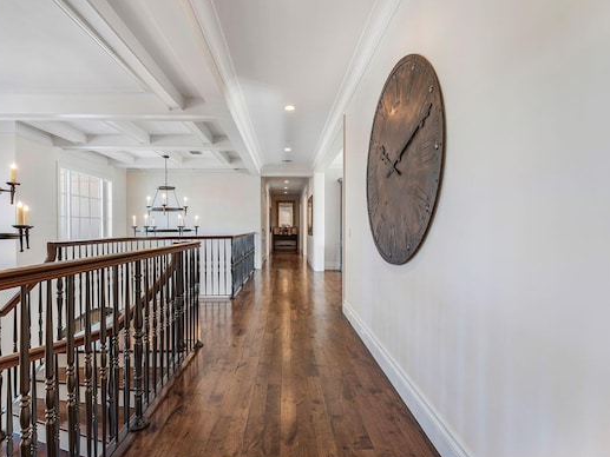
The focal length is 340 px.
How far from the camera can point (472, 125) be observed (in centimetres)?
144

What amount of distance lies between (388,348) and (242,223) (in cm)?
689

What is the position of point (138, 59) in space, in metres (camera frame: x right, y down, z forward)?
(-1.42, -1.43, 2.78)

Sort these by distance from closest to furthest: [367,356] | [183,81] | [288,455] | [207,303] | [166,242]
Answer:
[288,455] < [367,356] < [183,81] < [207,303] < [166,242]

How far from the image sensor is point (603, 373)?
2.89 feet

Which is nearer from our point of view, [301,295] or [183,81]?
[183,81]

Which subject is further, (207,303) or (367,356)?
(207,303)

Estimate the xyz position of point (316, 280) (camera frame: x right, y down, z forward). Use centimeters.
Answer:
(21, 103, 660)

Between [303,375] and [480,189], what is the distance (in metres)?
1.84

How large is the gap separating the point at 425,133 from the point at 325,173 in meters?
6.18

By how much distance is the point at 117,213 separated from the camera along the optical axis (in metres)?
8.14

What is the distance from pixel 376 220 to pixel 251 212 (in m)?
6.60

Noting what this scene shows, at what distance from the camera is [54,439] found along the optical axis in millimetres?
1225

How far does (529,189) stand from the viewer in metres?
1.12

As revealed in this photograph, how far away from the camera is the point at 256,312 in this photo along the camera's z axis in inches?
167

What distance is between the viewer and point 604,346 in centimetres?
88

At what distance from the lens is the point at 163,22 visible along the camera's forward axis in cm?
222

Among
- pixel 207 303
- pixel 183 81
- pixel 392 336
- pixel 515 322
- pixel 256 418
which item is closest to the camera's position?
pixel 515 322

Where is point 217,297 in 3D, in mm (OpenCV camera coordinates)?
(-1391, 1089, 5208)

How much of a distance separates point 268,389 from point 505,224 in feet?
5.96

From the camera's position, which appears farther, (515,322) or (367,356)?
(367,356)

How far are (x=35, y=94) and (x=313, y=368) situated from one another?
4210 mm

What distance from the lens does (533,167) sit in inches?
43.6
